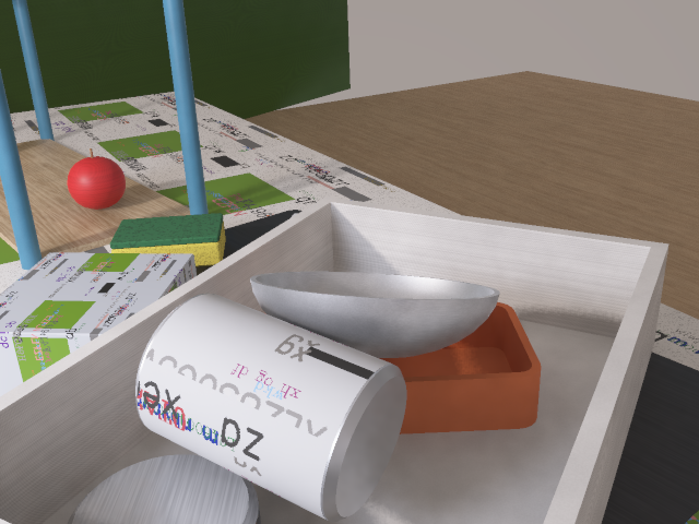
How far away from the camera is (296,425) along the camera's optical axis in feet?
1.01

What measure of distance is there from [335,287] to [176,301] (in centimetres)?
9.8

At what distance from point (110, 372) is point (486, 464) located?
209 mm

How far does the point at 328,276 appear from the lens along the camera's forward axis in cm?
46.7

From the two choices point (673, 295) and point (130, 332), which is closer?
point (130, 332)

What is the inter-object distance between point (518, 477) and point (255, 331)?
0.17 m

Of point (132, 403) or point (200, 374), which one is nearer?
point (200, 374)

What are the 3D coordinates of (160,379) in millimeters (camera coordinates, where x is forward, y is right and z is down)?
(335, -86, 53)

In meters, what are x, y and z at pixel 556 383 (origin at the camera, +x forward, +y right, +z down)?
(0.473, 0.132, 0.078)

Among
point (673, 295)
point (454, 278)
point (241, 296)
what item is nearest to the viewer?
point (241, 296)

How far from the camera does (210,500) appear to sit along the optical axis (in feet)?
1.10

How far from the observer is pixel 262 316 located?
1.163 ft

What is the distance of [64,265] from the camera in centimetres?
53.6

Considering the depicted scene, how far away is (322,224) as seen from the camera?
1.922 feet

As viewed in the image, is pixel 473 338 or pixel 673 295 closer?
pixel 473 338

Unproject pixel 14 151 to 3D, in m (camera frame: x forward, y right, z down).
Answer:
(0.639, -0.288, -0.095)

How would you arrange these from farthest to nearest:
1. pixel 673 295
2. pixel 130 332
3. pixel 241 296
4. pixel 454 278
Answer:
pixel 673 295, pixel 454 278, pixel 241 296, pixel 130 332

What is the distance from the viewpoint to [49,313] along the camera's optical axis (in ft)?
1.53

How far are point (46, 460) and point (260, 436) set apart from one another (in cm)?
12.9

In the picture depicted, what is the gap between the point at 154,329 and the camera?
0.43 m

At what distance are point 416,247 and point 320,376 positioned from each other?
26.9 centimetres

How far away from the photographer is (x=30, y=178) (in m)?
0.92

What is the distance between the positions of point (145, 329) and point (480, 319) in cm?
18.7
